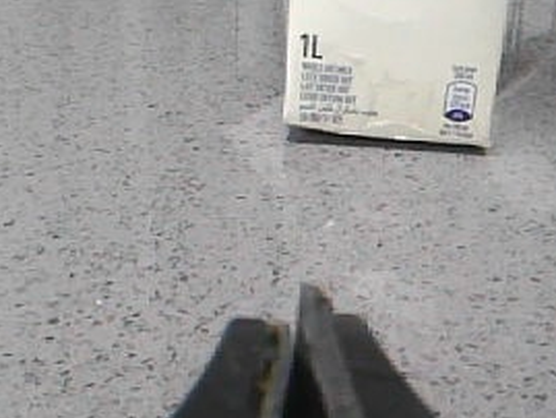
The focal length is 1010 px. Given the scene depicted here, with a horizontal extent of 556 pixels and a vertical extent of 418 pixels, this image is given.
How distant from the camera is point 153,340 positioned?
0.845 ft

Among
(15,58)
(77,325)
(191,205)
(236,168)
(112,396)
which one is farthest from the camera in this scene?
(15,58)

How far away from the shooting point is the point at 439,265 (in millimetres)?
291

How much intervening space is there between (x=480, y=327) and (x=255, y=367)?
0.554 ft

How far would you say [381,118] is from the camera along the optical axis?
35.2cm

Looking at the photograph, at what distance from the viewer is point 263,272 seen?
0.940 ft

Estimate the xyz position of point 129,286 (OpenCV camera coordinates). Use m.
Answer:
(-0.041, 0.021, 0.279)

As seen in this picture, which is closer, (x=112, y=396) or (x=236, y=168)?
(x=112, y=396)

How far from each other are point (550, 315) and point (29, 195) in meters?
0.165

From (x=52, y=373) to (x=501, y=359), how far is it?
0.109m

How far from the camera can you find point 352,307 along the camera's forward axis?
0.888 feet

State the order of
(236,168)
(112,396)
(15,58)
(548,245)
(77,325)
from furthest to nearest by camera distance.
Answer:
1. (15,58)
2. (236,168)
3. (548,245)
4. (77,325)
5. (112,396)

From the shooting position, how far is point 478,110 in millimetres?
346

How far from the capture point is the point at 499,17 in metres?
0.330

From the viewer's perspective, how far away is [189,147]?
35.9 centimetres

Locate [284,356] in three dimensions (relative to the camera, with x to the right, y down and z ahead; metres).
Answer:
(0.001, 0.015, 0.105)

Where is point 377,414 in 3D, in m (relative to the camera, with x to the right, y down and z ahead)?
(0.009, 0.018, 0.092)

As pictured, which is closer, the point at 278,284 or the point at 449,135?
the point at 278,284

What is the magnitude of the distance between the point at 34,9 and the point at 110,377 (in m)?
0.303

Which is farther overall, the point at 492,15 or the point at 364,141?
the point at 364,141

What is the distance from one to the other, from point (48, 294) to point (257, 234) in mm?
65

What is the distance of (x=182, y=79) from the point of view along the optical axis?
0.419m

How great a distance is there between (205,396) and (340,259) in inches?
7.71
